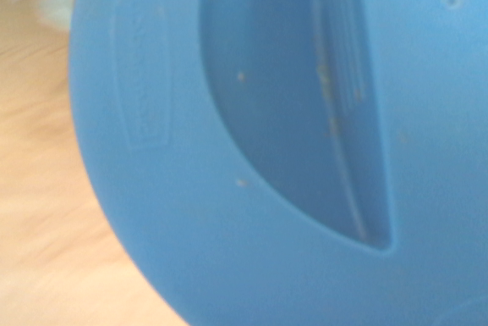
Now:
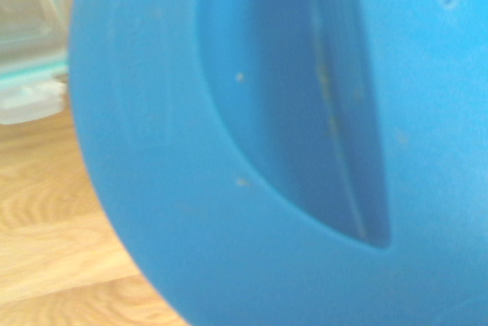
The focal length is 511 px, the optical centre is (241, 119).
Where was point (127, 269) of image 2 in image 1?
hidden
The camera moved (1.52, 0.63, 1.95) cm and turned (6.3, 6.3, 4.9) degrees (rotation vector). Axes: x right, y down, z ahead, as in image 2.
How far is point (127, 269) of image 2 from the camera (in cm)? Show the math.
Same point in image 1: hidden, so can't triangulate
Depth by eye ≈ 37.6 cm
